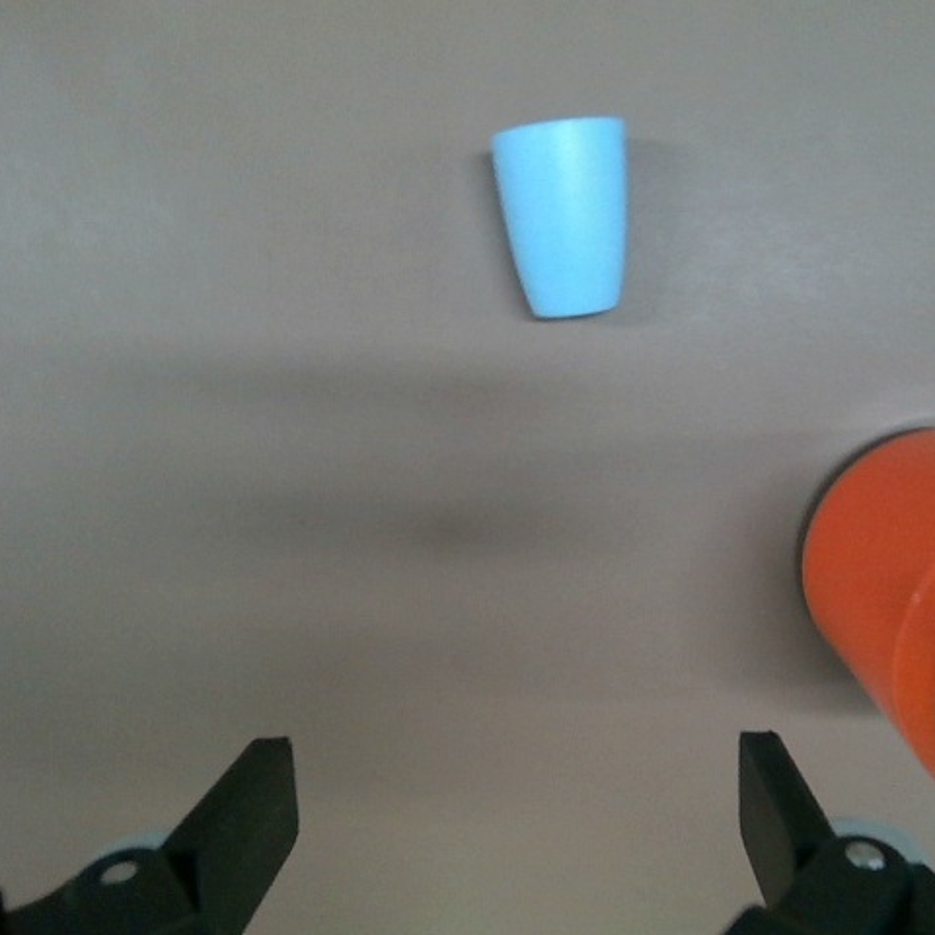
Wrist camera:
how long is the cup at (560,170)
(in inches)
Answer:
Approximately 4.2 in.
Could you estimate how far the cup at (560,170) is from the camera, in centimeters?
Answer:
The depth is 41.7 cm.
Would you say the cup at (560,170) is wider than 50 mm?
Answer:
Yes
